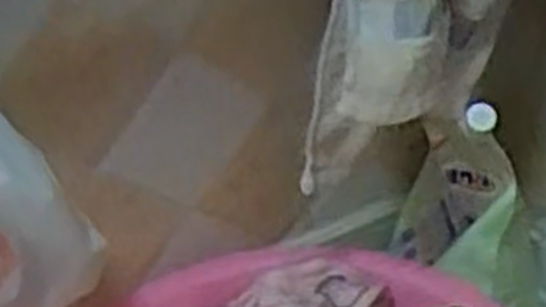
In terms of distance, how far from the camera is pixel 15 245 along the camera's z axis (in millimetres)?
628

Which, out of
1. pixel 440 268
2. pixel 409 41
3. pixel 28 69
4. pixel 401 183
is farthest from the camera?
pixel 401 183

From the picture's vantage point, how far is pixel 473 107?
0.706m

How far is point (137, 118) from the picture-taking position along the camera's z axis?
79.0 cm

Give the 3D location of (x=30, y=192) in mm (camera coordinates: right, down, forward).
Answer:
(-141, 23, 626)

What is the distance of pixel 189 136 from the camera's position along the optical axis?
2.743 ft

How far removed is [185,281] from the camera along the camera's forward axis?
84.6 cm

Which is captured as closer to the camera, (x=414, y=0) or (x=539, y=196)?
(x=414, y=0)

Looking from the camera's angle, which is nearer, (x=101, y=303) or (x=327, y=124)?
(x=327, y=124)

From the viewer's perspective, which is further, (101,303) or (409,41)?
(101,303)

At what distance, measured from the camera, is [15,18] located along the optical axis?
2.294 ft

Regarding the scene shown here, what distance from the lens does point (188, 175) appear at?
85.4 centimetres

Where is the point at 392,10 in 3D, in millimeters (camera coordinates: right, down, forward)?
(69, -82, 640)

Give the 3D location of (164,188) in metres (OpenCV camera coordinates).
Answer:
(-0.084, 0.027, 0.842)

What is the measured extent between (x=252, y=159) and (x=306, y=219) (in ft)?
0.273

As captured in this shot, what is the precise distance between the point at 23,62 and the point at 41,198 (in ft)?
0.430

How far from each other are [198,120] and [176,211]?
0.262ft

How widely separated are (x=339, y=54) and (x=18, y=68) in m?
0.217

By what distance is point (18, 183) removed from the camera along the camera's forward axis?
623mm

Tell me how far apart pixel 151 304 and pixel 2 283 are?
0.786 ft

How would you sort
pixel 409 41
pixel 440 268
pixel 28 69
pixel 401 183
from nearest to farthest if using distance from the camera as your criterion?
pixel 409 41 < pixel 28 69 < pixel 440 268 < pixel 401 183

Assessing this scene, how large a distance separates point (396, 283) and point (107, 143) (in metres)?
0.239

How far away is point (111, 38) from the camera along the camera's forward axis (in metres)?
0.696
